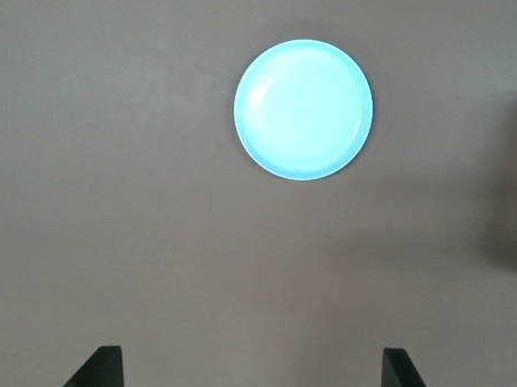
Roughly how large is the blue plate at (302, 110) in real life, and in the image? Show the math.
True span ~ 18.5 cm
Edges: (303, 40), (303, 179)
Span in the image = 179 - 40 = 139 px
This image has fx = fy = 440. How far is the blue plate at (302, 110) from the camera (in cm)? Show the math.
Distance = focal length * true span / span in the image = 440 * 18.5 / 139 = 58.6 cm
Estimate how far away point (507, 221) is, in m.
0.622
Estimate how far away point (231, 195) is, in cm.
63.3
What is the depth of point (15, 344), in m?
0.692
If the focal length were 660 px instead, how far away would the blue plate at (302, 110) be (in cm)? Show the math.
Distance = focal length * true span / span in the image = 660 * 18.5 / 139 = 87.8 cm
